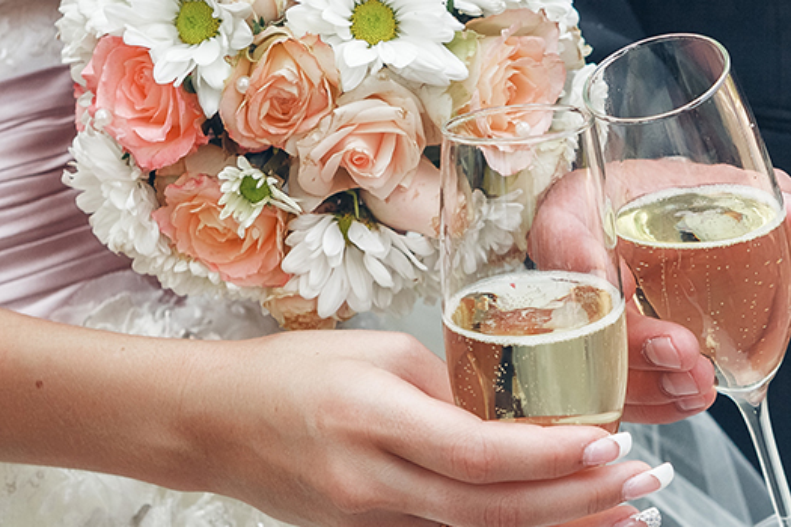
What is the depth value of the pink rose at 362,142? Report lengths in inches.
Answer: Approximately 22.0 in
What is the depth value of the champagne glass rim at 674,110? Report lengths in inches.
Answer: Approximately 22.7 in
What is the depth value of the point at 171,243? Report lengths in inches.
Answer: Approximately 23.9 in
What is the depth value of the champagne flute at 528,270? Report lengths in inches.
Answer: Approximately 21.1 in
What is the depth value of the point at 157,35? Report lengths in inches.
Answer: Approximately 22.2 in
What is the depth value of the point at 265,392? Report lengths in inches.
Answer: Approximately 21.7 in
